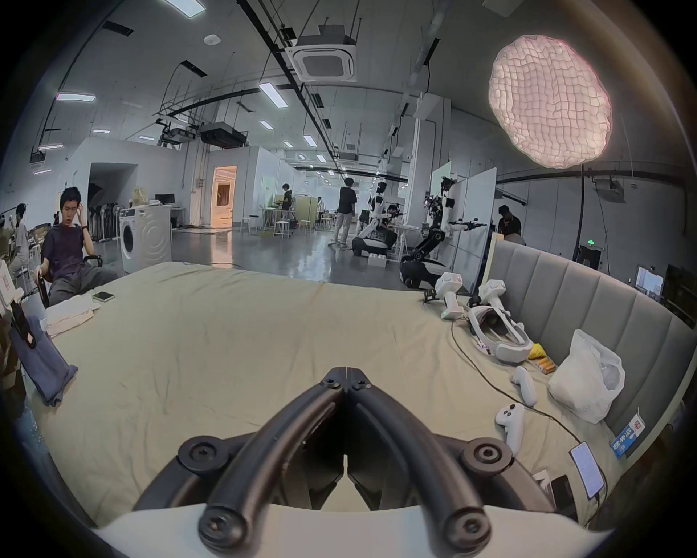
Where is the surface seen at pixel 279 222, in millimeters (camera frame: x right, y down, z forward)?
(-1876, -1537, 5250)

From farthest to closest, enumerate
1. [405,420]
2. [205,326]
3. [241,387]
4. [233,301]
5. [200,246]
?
1. [200,246]
2. [233,301]
3. [205,326]
4. [241,387]
5. [405,420]

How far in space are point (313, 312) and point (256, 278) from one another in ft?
1.37

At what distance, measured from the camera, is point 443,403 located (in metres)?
0.36

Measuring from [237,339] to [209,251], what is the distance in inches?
148.99

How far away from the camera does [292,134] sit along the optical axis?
603.2 centimetres

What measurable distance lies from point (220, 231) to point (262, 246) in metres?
2.38

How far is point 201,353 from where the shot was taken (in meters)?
0.39

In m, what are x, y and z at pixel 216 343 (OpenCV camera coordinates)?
(-0.338, 0.164, 0.441)

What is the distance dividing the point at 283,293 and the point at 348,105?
7227 millimetres

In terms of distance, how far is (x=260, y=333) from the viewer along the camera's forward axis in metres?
0.52

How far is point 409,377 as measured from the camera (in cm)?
43.8

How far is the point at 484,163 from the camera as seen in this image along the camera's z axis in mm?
5407

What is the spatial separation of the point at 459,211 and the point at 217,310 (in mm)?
3622

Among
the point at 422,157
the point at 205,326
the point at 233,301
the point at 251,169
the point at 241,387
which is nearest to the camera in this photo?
the point at 241,387

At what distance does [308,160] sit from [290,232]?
319.6 centimetres

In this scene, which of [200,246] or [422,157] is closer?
[200,246]

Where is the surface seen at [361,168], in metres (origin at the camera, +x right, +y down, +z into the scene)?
(0.452, -4.046, 6.858)

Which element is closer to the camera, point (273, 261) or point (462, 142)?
point (273, 261)

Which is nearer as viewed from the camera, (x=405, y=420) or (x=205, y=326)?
(x=405, y=420)

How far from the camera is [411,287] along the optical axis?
8.557 ft

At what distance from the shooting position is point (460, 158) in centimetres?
540.8

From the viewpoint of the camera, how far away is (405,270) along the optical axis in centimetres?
262.2
